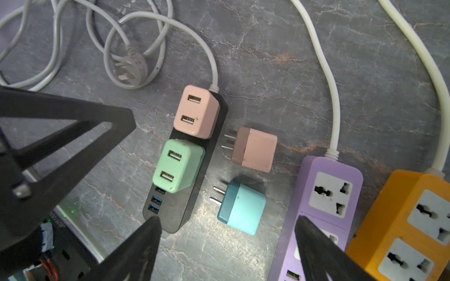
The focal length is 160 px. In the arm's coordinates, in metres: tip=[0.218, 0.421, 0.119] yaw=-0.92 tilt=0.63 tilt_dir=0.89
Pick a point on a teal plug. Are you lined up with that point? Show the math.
Teal plug: pixel (242, 205)
Where the gripper would land if lowered straight down: (237, 194)
Offset right in the image ≈ 0.006 m
Offset up in the image ≈ -0.011 m
Image right, in the arm's axes = (cos(yaw), sin(yaw)) = (cos(-0.92), sin(-0.92)) = (0.606, -0.796)
Image up, in the arm's axes = (-sin(yaw), cos(yaw)) = (0.796, 0.606)
Move = offset right × image right + offset up × image up = 0.006 × (0.606, -0.796) + (-0.011) × (0.796, 0.606) = (-0.005, -0.011) m
Target = tip + move = (0.218, 0.421) + (-0.005, -0.011) = (0.213, 0.410) m
Distance to move = √((-0.005)² + (-0.011)²) = 0.012 m
Lined up (within 0.02 m)? 0.012 < 0.02, so yes
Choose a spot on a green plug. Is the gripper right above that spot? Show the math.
Green plug: pixel (181, 155)
Where the gripper would land if lowered straight down: (237, 194)
Offset right in the image ≈ -0.043 m
Offset up in the image ≈ 0.040 m
Image right, in the arm's axes = (cos(yaw), sin(yaw)) = (cos(-0.92), sin(-0.92)) = (0.606, -0.796)
Image up, in the arm's axes = (-sin(yaw), cos(yaw)) = (0.796, 0.606)
Move = offset right × image right + offset up × image up = -0.043 × (0.606, -0.796) + 0.040 × (0.796, 0.606) = (0.006, 0.058) m
Target = tip + move = (0.218, 0.421) + (0.006, 0.058) = (0.224, 0.479) m
Distance to move = √(0.006² + 0.058²) = 0.058 m
Lined up (within 0.02 m)? 0.058 ≥ 0.02, so no
